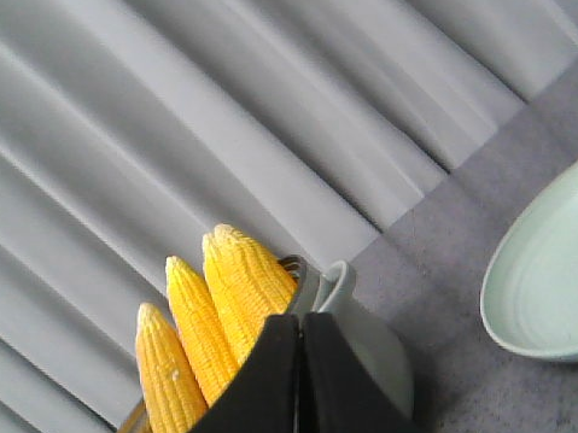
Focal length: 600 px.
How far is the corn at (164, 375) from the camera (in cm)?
52.8
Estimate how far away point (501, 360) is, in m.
0.418
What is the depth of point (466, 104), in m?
0.761
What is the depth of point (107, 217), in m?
0.876
